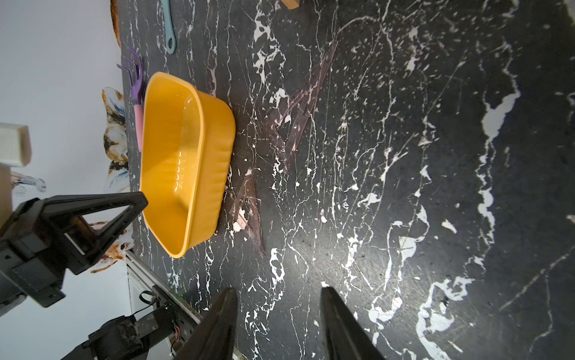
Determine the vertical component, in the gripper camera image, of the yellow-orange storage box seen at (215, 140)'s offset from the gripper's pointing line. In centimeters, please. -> Up 1.3 centimetres
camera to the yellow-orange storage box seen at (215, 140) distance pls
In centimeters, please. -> Approximately 27.3 centimetres
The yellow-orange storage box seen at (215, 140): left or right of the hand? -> Left
